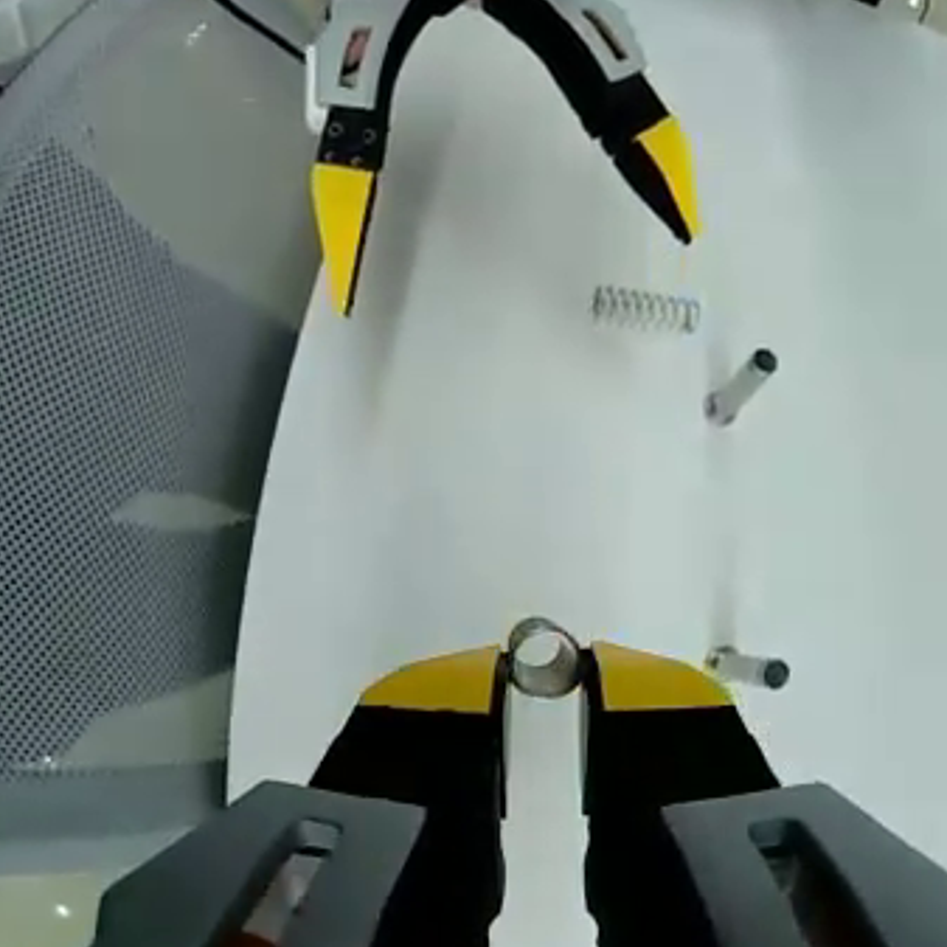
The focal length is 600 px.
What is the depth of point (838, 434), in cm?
27.4
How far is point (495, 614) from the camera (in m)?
0.240
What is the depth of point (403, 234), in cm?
31.0
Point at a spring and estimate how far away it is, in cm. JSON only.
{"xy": [642, 310], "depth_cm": 29.5}
